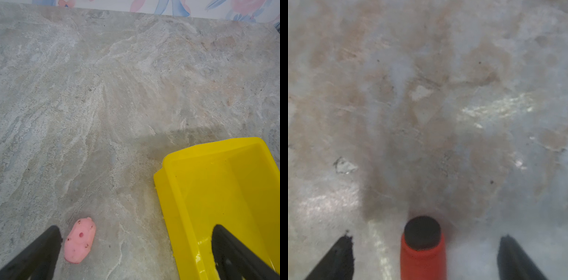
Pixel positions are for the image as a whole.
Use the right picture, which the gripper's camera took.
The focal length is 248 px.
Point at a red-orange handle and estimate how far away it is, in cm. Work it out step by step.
Position in the image: (422, 275)
Endpoints: (400, 272), (446, 272)
Size in pixels = 446 - 400 = 46 px
True size ~ 1.9 cm
Distance = focal length * true size / size in pixels = 248 * 1.9 / 46 = 10.2 cm
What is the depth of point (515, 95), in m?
0.095
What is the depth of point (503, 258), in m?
0.090
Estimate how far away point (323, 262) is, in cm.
7.8
